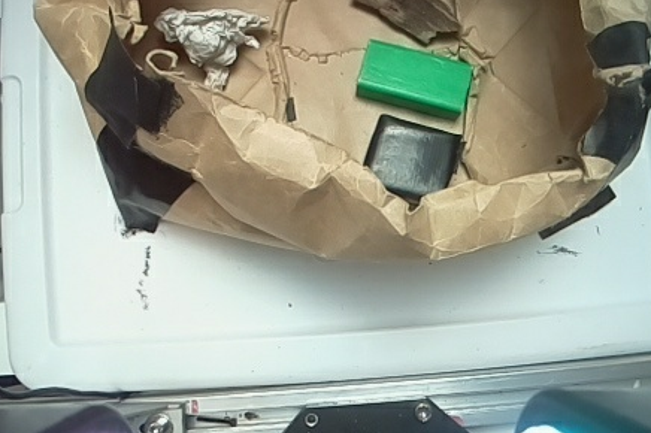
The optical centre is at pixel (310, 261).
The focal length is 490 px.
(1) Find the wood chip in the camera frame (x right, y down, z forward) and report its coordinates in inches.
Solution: [2.1, -5.8, 10.9]
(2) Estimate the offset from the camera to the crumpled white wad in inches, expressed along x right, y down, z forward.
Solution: [-2.1, -4.9, 10.4]
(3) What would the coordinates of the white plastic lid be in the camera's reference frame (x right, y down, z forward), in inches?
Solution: [0.9, 1.0, 11.2]
